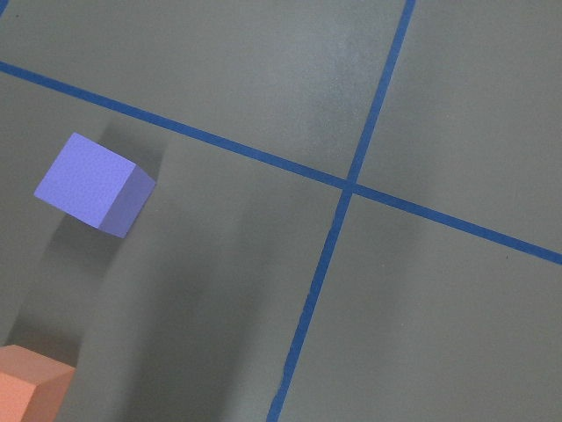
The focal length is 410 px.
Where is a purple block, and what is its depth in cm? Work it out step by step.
Location: (92, 184)
Edges: (54, 163), (140, 209)
Span in the image = √((140 - 54)² + (209 - 163)²) = 98 px
Actual span ≈ 8.0 cm
Depth = focal length · actual span / span in the image = 410 · 8.0 / 98 = 33.5 cm
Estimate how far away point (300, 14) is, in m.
0.43
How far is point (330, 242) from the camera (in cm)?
38.5
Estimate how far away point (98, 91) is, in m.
0.41
